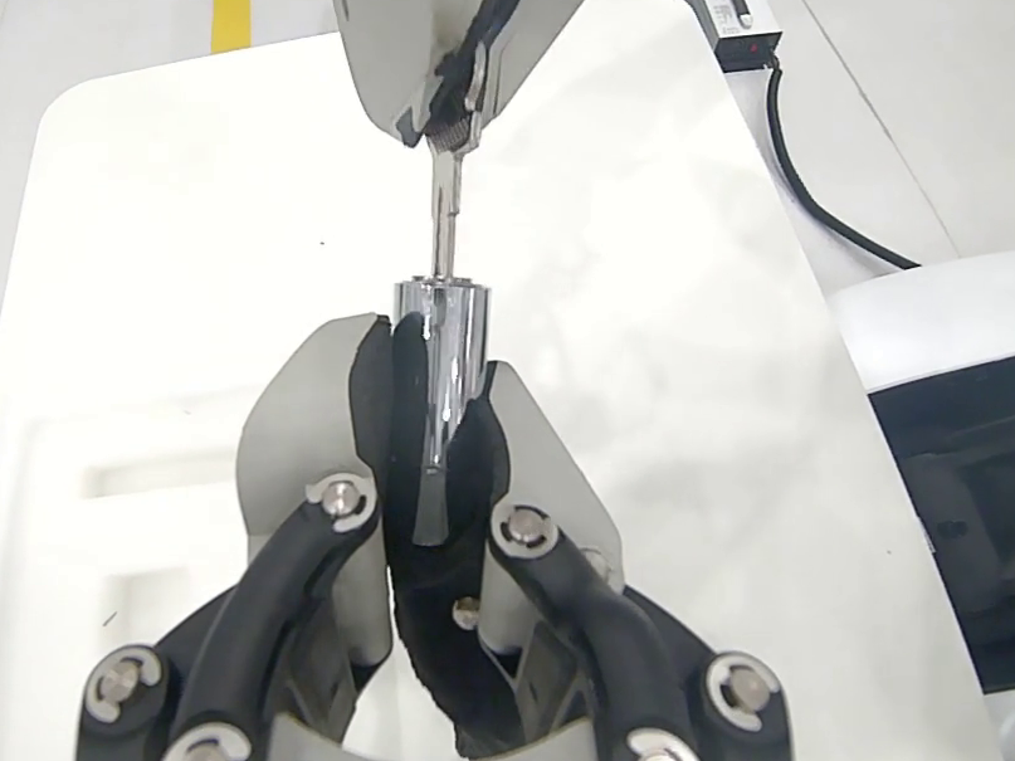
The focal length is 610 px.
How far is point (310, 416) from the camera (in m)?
0.090
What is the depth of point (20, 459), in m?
0.384
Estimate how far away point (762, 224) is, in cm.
43.2
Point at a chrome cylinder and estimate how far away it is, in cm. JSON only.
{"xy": [450, 306], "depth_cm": 10.7}
